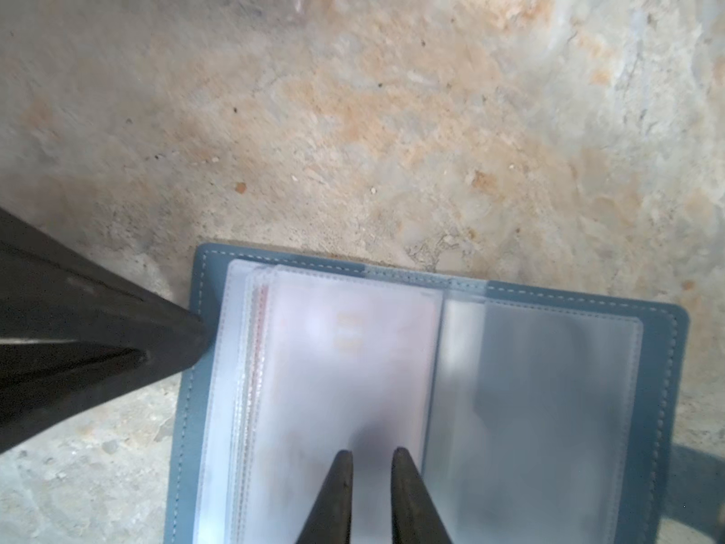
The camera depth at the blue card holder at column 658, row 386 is 11.0 cm.
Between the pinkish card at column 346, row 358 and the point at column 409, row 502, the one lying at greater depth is the pinkish card at column 346, row 358.
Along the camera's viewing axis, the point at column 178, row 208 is 10.8 cm out.
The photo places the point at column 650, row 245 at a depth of 12.0 cm.
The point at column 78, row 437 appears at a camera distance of 10.4 cm.
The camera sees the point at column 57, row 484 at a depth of 10.3 cm.
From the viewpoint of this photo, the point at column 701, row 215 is 12.2 cm away.
